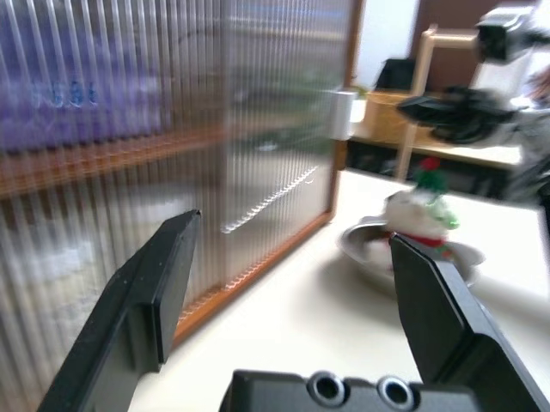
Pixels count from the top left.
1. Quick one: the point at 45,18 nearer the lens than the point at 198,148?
Yes
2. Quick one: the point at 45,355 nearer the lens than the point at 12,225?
No
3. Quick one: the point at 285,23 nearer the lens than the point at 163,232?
No
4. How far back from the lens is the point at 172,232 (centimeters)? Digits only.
8.9
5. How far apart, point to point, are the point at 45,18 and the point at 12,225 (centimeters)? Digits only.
9.9
